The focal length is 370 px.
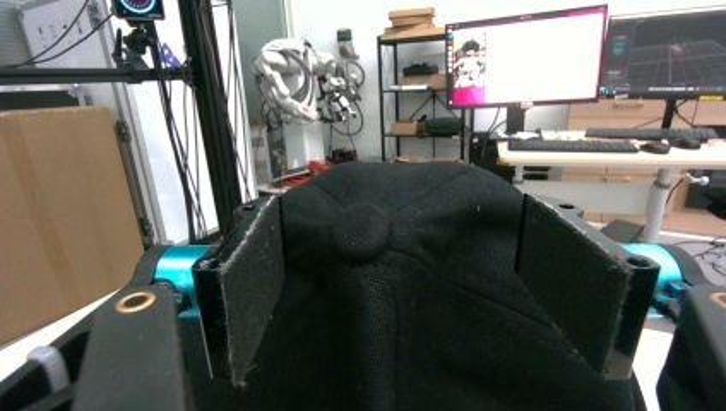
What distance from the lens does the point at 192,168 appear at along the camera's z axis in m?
1.498

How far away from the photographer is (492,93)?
64.51 inches

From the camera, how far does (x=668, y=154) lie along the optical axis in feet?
4.156

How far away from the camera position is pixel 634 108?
2098 mm

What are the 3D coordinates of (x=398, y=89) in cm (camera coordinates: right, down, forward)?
(29.6, -97.3, 314.7)

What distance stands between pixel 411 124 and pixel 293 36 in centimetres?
147.5

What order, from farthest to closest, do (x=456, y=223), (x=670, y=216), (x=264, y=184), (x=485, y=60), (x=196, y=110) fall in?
(x=264, y=184) > (x=670, y=216) > (x=485, y=60) > (x=196, y=110) > (x=456, y=223)

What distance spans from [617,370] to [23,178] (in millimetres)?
2029

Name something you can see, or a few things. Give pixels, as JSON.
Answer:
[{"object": "crown", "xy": [403, 283]}]

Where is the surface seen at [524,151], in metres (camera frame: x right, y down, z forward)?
(0.628, -0.207, 1.441)

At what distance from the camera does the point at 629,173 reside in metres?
2.117

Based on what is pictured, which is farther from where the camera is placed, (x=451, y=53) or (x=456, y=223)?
(x=451, y=53)

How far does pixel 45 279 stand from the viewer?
160.8cm

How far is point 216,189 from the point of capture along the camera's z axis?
147.6 cm

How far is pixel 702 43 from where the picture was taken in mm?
1390

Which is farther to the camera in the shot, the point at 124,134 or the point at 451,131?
the point at 451,131

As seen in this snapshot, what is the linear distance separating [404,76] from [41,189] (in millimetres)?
2621

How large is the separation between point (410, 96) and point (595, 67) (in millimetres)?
2033
